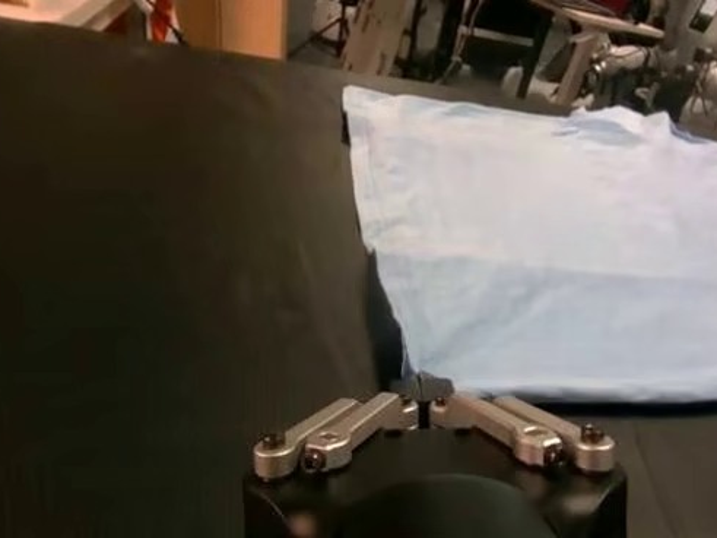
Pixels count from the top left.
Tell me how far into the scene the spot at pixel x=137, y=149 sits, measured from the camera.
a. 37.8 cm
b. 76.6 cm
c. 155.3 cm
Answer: a
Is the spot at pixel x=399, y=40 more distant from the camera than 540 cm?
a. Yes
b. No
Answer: b
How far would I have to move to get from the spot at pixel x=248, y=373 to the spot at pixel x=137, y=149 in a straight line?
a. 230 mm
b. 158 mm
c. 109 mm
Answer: a
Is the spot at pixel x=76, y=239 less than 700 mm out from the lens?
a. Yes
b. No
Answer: a
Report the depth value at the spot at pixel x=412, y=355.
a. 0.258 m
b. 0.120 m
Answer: a
